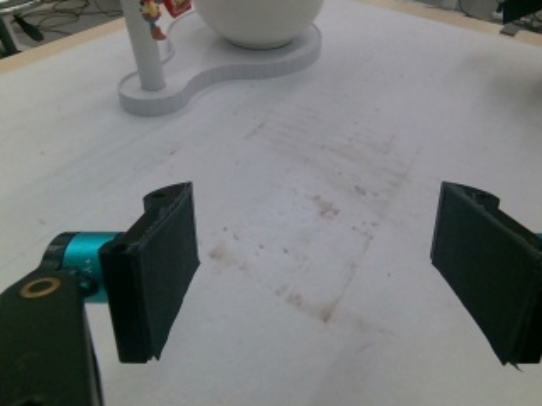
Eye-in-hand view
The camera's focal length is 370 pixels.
straight-line distance the spot at pixel [405, 225] to the bowl seen at [258, 19] ... 8.9 in
farther item, the spot at pixel [405, 225] vs the spot at pixel [463, 97] ... the spot at pixel [463, 97]
Euclidean the spot at pixel [192, 170]–the spot at pixel [227, 288] ... 3.9 in
camera-to-bowl seen at [258, 19] distance ... 13.0 in
camera proximity the spot at pixel [227, 288] vs the spot at pixel [297, 181] ... the spot at pixel [227, 288]
distance camera to the spot at pixel [192, 170] ... 10.2 in
the spot at pixel [517, 264] distance from lens ... 2.9 in
the spot at pixel [200, 219] z-depth ... 8.9 in
